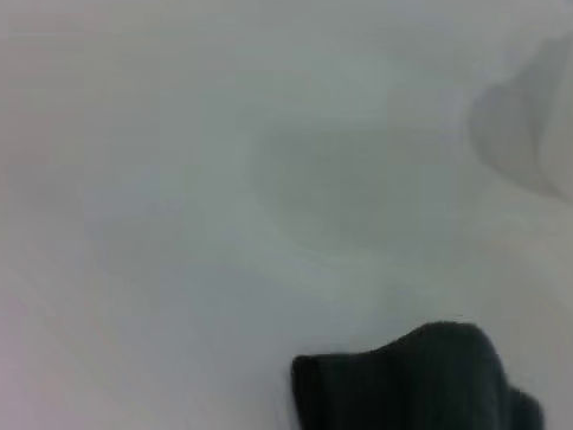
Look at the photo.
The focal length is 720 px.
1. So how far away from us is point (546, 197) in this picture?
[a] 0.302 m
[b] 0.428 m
[a] 0.302 m
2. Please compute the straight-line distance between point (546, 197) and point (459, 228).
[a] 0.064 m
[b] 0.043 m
[b] 0.043 m
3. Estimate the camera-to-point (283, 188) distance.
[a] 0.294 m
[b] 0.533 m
[a] 0.294 m
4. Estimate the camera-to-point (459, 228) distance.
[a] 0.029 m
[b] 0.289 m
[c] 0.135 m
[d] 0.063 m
[b] 0.289 m
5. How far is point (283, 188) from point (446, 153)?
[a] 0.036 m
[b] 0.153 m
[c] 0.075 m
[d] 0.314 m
[c] 0.075 m
